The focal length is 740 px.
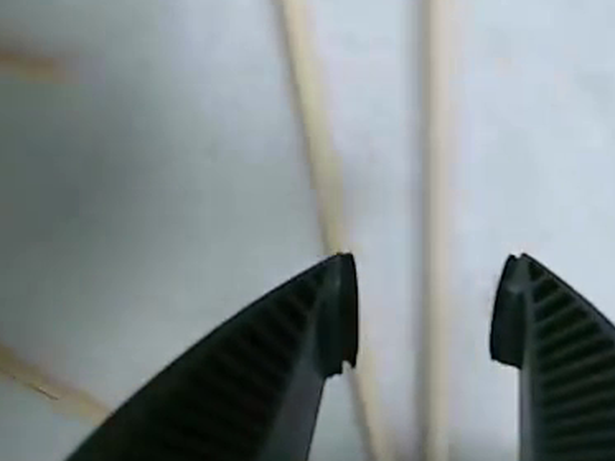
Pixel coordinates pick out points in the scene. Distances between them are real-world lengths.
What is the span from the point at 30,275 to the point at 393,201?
0.287 feet

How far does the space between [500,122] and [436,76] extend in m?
0.017

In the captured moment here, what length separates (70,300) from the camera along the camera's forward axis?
0.619ft

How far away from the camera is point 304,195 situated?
0.168 m

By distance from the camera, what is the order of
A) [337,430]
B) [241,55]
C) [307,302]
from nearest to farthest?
[307,302] → [241,55] → [337,430]

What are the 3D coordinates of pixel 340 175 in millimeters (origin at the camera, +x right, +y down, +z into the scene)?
(7, -12, 166)

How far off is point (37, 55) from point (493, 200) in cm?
10.3

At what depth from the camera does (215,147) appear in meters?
0.166

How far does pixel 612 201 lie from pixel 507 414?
0.204 feet

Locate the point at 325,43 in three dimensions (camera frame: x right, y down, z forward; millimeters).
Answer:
(4, -39, 153)

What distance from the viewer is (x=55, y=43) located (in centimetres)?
16.2

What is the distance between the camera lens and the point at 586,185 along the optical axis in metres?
0.159

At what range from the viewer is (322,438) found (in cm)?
19.8

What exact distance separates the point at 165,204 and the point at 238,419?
8.5 centimetres

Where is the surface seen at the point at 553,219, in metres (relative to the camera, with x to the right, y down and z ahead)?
(0.056, -0.002, 0.164)

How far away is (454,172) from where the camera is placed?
0.163m

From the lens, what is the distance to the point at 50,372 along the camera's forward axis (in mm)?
199

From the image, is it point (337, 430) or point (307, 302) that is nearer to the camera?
point (307, 302)

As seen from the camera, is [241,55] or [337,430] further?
[337,430]

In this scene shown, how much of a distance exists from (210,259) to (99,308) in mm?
31

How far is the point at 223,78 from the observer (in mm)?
159

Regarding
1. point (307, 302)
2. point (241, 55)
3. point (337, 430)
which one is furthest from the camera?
point (337, 430)
